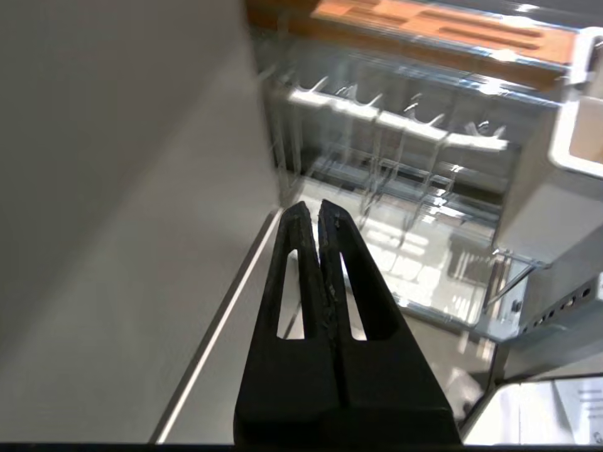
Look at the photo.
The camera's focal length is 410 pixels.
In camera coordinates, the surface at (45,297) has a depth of 210 millimetres.
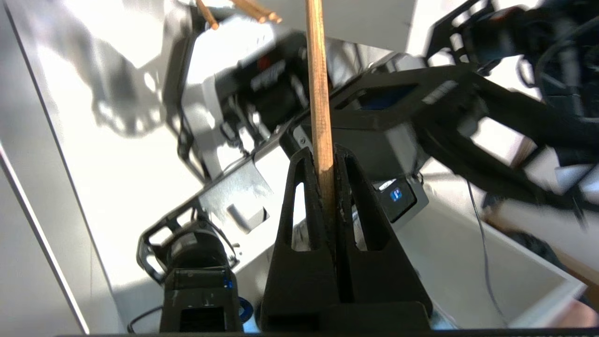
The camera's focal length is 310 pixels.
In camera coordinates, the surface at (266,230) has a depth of 511 millimetres.
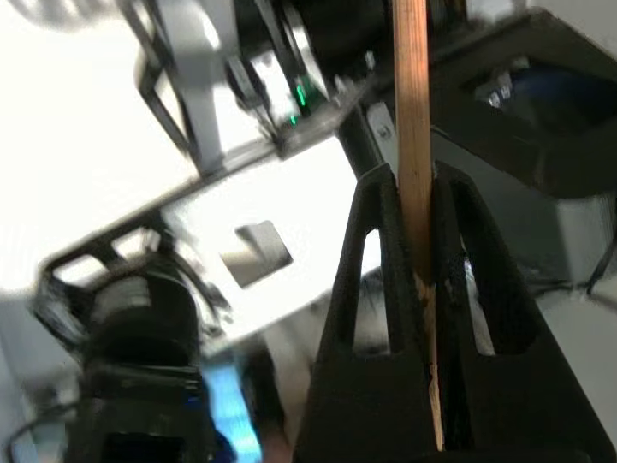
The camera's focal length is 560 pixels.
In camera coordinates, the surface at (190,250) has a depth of 470 millimetres.
